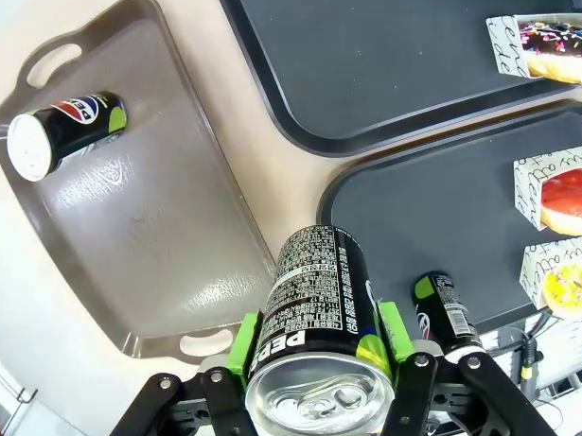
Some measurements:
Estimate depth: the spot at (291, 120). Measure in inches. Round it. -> 11in
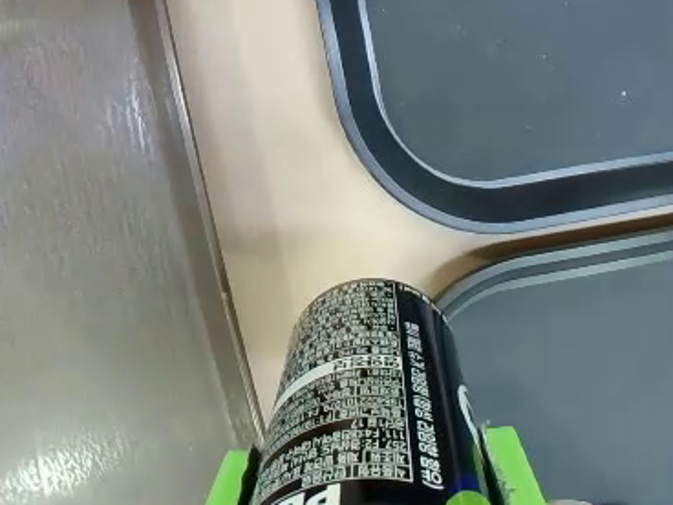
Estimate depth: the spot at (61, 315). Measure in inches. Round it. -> 10in
